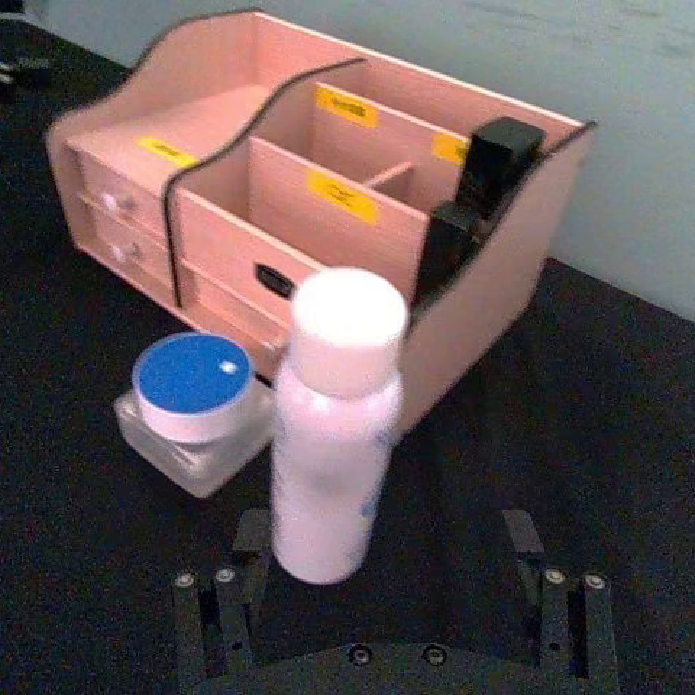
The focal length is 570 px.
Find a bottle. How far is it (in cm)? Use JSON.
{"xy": [338, 382], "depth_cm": 17.1}
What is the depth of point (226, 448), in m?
0.269
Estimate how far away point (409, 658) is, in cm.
10.3
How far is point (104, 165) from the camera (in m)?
0.347
